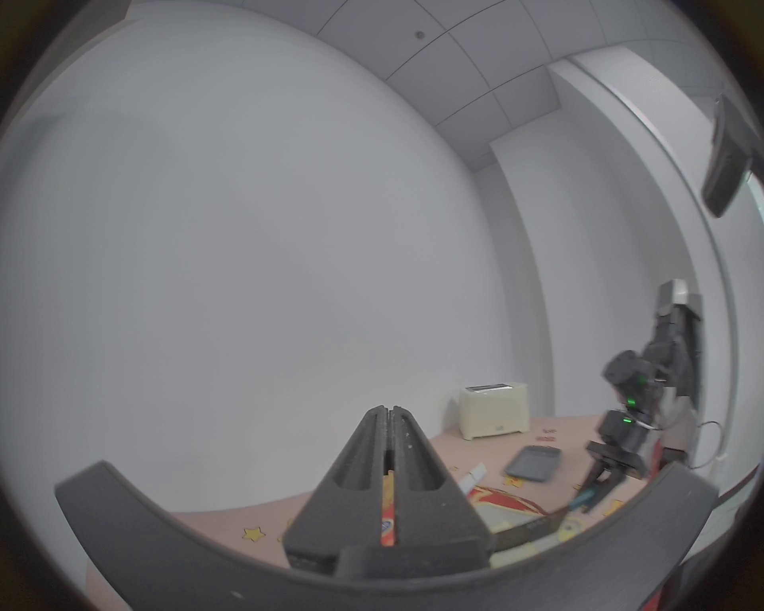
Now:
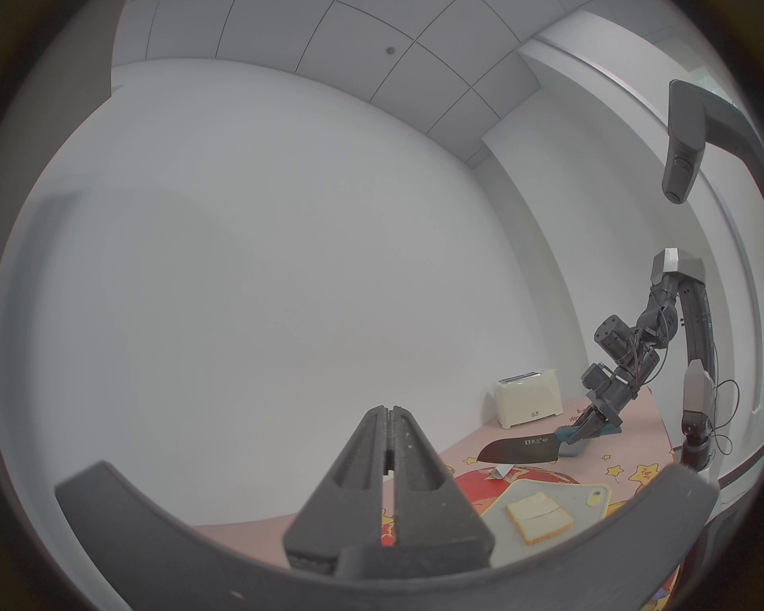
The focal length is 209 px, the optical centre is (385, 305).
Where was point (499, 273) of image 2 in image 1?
[482, 279]
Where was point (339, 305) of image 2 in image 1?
[305, 275]
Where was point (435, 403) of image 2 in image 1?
[396, 402]
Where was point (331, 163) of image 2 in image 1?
[331, 128]
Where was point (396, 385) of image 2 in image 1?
[355, 376]
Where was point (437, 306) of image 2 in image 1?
[414, 298]
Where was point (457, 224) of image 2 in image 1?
[449, 221]
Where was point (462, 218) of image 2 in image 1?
[455, 217]
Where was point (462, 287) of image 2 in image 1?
[443, 284]
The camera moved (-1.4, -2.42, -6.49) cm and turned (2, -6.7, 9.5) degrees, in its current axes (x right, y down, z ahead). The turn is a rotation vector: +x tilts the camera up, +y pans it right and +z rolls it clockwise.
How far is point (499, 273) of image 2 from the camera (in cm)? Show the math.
Same point in image 1: (482, 279)
Lens distortion: too large to triangulate
Estimated depth ≈ 123.6 cm
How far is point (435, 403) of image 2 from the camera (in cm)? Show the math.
Same point in image 1: (396, 402)
Lens distortion: too large to triangulate
Estimated depth ≈ 61.1 cm
